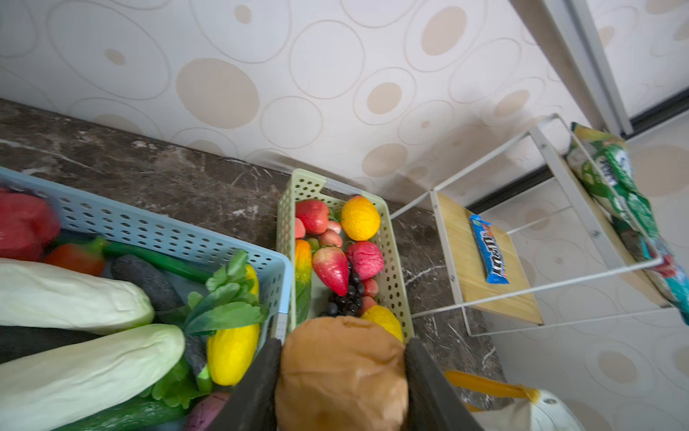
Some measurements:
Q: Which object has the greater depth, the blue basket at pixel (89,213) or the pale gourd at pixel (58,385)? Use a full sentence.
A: Out of the blue basket at pixel (89,213) and the pale gourd at pixel (58,385), the one further from the camera is the blue basket.
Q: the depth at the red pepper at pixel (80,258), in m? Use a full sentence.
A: Measured from the camera, the red pepper at pixel (80,258) is 0.230 meters away.
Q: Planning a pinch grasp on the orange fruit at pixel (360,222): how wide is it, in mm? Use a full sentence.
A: The estimated width of the orange fruit at pixel (360,222) is 66 millimeters.
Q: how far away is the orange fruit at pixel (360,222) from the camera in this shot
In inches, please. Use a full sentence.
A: In this image, the depth of the orange fruit at pixel (360,222) is roughly 16.4 inches.
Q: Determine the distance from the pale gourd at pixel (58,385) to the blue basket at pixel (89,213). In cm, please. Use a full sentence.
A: The distance from the pale gourd at pixel (58,385) to the blue basket at pixel (89,213) is 14.0 centimeters.
